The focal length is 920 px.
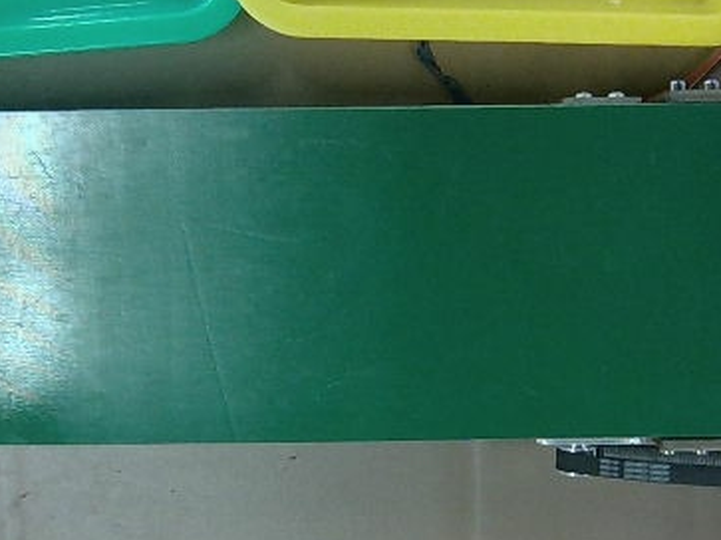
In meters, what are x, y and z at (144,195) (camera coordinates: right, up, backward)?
(-0.094, 0.032, -0.408)

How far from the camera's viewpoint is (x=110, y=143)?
15.99 inches

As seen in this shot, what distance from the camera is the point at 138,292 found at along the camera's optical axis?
0.413 m

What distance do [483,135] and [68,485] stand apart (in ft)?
0.959

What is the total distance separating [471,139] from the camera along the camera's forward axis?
0.396 m

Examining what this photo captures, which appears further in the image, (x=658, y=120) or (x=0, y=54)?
(x=0, y=54)

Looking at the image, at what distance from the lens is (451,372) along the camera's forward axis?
0.407 meters

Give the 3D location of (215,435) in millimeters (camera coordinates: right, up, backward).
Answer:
(-65, -75, -417)

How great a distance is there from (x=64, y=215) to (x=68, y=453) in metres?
0.153

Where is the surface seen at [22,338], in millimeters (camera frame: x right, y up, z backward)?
(-150, -31, -418)

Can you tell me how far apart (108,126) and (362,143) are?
0.360 feet

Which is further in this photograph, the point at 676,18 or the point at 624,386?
the point at 676,18

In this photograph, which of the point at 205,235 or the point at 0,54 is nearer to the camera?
the point at 205,235

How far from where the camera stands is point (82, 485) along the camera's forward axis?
1.641 ft

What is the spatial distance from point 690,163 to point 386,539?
0.253 m

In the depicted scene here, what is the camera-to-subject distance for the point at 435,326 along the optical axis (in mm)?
405

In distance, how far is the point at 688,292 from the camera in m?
0.396

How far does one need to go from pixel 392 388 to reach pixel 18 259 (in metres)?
0.174

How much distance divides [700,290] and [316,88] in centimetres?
21.2

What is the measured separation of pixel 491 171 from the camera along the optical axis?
15.61 inches

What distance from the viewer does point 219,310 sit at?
0.411 m
